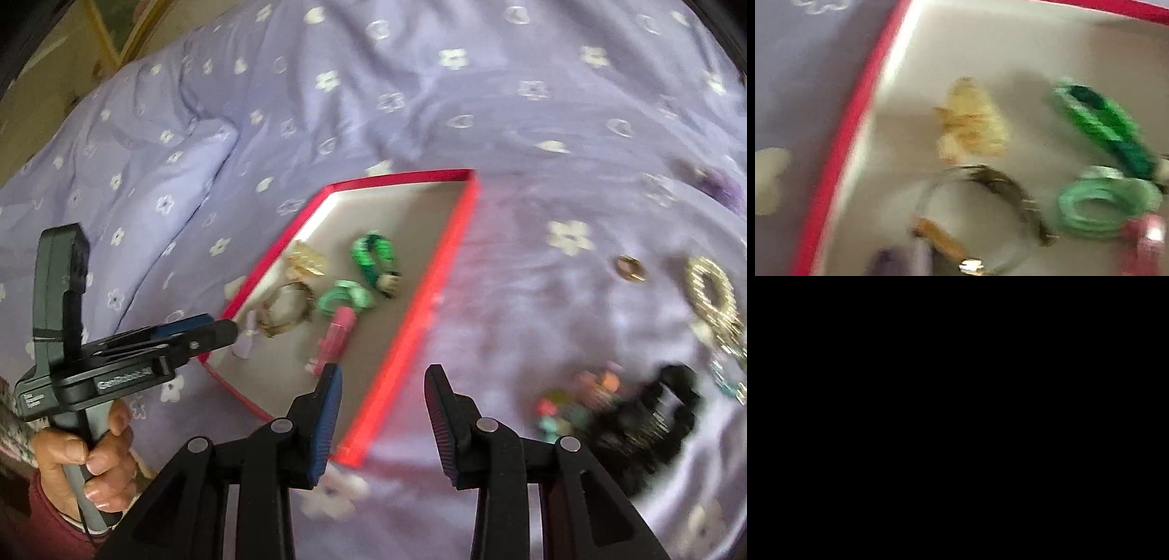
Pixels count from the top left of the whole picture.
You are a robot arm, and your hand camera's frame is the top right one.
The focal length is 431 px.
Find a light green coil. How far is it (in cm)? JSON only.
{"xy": [1098, 204], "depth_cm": 21.3}
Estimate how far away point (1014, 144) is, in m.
0.23
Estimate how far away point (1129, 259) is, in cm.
19.6
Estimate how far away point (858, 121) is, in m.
0.21
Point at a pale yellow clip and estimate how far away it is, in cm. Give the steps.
Position in the image: (971, 123)
Edges: (959, 79), (977, 156)
Apparent size = sqrt((977 - 959)**2 + (156 - 79)**2) = 79 px
True size ~ 4.0 cm
Distance from the camera = focal length * true size / apparent size = 431 * 4.0 / 79 = 21.8 cm
